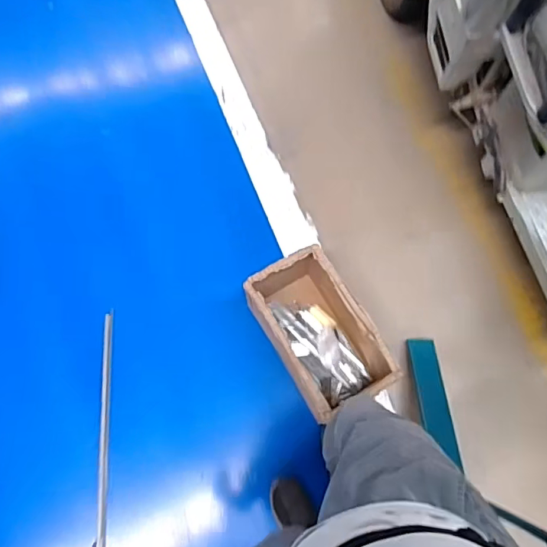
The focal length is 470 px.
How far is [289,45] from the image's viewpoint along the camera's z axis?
1705 millimetres

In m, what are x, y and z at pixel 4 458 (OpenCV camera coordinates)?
(-1.097, 0.753, 1.926)

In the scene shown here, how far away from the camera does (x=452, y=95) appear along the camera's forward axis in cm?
149.2

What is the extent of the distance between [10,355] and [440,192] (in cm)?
176.3

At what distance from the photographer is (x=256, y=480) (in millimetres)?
2020

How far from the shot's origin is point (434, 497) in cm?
59.4

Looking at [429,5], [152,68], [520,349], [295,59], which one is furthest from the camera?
[152,68]

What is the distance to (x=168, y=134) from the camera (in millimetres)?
2021

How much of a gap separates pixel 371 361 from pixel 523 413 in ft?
1.81

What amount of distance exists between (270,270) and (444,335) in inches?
28.39

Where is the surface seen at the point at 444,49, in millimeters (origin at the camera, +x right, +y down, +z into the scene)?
(475, -621, 1312)

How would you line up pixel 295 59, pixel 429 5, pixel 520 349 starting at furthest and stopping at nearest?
pixel 295 59
pixel 520 349
pixel 429 5

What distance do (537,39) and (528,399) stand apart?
1071 mm

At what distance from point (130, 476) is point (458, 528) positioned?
1.75m

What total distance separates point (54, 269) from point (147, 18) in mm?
1086

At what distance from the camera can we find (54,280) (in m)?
1.98

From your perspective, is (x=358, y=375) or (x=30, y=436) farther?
(x=30, y=436)

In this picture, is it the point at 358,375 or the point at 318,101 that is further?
the point at 318,101

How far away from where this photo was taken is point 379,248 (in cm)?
163.7

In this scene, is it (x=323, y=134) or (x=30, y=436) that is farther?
(x=30, y=436)

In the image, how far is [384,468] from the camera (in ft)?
2.14

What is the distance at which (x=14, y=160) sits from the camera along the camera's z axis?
1.84 m

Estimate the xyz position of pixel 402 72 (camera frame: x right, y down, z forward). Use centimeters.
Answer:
(43.1, -67.0, 157.9)
